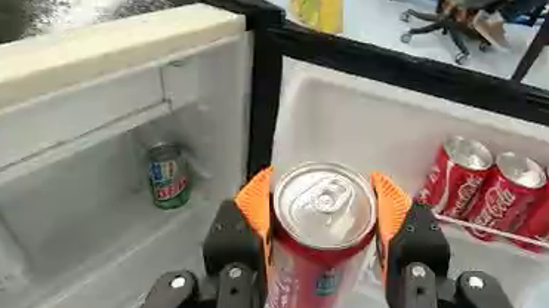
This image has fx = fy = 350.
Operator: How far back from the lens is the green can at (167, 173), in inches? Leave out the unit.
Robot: 22.7
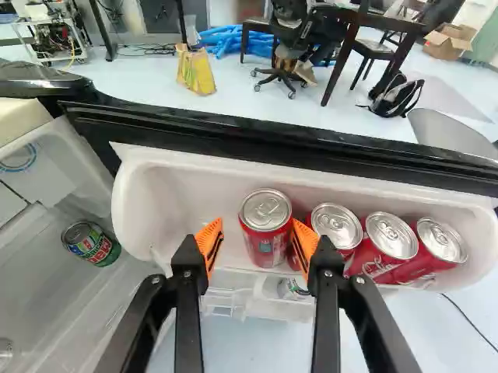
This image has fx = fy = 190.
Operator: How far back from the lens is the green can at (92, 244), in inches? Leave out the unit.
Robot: 14.3
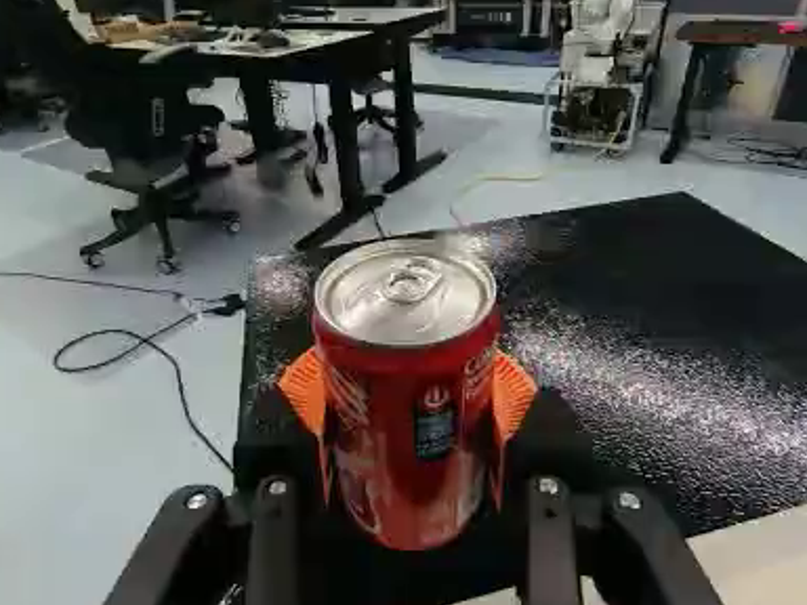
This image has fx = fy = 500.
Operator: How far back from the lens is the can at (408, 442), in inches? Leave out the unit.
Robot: 6.0
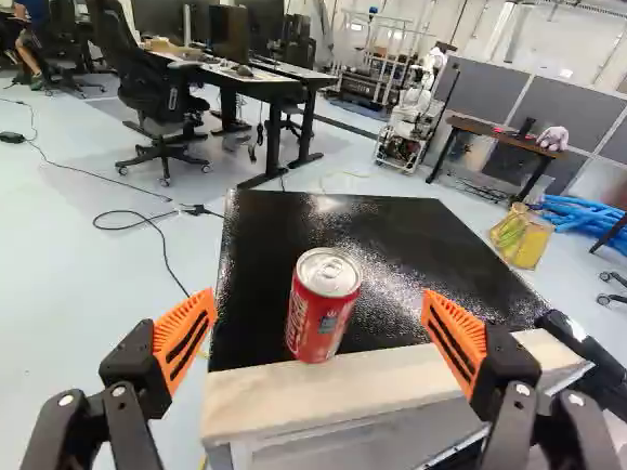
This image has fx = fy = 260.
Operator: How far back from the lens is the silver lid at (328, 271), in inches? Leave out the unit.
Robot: 8.4
